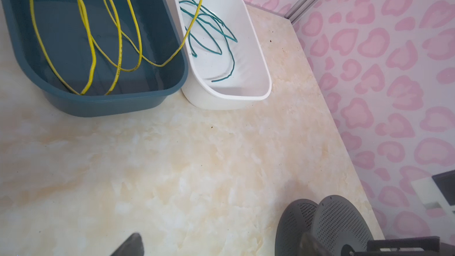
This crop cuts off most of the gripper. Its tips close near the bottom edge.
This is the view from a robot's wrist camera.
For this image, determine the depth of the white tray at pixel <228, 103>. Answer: Roughly 303 mm.
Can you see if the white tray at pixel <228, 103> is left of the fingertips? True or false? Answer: false
